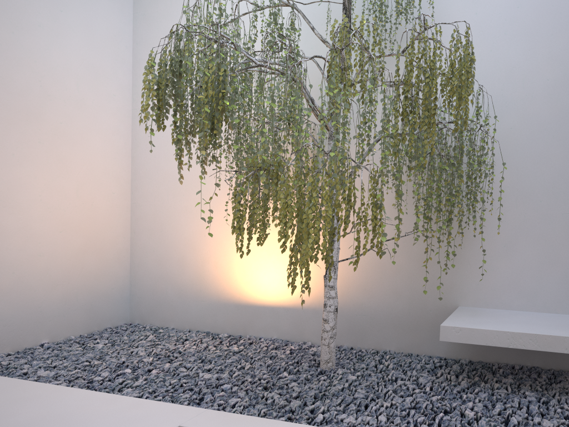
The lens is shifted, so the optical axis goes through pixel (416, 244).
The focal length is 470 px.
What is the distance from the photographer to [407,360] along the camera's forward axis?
3573mm

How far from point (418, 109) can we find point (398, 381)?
5.68 feet

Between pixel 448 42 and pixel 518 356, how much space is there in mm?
2460

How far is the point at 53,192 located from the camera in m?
3.74

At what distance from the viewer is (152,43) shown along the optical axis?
429 cm

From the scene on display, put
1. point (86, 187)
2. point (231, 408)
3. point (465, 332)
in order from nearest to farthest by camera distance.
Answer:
point (231, 408) → point (465, 332) → point (86, 187)

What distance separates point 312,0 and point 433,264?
2.41 m

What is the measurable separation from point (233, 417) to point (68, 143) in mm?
2945

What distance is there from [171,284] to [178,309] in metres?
0.24

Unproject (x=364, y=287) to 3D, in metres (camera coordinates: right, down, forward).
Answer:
(-0.42, 0.35, 3.84)

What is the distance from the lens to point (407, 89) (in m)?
2.55

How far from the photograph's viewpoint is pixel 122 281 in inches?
173

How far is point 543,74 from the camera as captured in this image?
11.2 feet

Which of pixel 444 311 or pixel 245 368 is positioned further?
pixel 444 311

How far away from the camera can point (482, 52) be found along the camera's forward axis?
11.5 ft

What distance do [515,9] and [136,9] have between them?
347cm

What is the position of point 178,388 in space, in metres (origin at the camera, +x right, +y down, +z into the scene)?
(-1.45, 0.89, 2.89)

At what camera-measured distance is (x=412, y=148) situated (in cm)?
254

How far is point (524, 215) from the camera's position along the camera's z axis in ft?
11.4

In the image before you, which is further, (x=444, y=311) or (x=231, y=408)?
(x=444, y=311)

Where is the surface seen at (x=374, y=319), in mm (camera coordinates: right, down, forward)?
(-327, 614, 3832)

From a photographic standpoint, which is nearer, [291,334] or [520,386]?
[520,386]

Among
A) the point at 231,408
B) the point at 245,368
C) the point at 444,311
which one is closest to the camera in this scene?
the point at 231,408
